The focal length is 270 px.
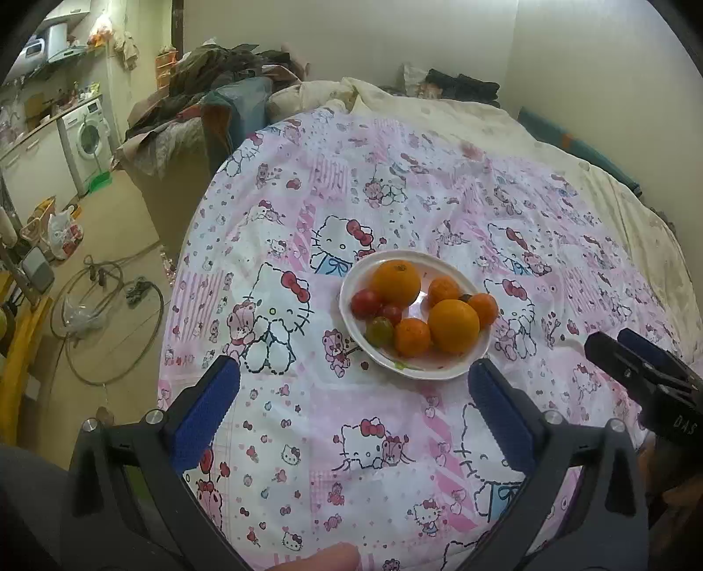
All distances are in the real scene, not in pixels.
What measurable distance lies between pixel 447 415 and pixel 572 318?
0.983 ft

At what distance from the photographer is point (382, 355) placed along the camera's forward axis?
276mm

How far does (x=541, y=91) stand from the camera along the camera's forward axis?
102.3 cm

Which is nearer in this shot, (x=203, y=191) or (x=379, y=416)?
(x=379, y=416)

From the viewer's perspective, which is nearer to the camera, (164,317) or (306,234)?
(306,234)

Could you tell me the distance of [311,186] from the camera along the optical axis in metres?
0.476

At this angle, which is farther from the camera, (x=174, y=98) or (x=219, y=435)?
(x=174, y=98)

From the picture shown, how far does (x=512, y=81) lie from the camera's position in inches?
46.76

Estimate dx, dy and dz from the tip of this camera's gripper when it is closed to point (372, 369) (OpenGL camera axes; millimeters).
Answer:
(21, -58, -145)

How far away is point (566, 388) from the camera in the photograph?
0.257m

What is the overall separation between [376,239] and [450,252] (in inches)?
5.01

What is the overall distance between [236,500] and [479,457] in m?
0.233

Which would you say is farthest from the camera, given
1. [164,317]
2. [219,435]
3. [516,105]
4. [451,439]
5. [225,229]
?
[516,105]

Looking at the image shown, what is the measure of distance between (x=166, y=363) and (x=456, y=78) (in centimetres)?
186.2

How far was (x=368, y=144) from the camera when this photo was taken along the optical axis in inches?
23.56

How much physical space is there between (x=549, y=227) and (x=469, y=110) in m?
0.989

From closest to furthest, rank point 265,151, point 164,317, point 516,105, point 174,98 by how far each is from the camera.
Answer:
point 265,151 → point 174,98 → point 164,317 → point 516,105

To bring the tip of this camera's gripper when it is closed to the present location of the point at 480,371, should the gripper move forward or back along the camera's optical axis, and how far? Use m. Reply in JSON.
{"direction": "back", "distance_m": 0.035}

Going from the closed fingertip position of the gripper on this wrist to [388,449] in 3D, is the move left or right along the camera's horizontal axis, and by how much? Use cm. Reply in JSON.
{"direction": "right", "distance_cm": 3.4}

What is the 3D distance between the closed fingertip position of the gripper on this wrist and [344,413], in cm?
14.2

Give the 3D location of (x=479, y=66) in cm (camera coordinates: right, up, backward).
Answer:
(82.6, 140.8, -119.6)

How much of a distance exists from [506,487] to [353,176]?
0.583m

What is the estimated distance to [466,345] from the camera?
0.923 feet

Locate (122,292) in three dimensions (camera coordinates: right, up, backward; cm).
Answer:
(-97.9, -4.7, -84.1)

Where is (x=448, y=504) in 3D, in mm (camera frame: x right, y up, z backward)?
(88, -203, -173)

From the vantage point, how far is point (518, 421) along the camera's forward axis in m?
0.064

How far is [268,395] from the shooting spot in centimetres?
22.8
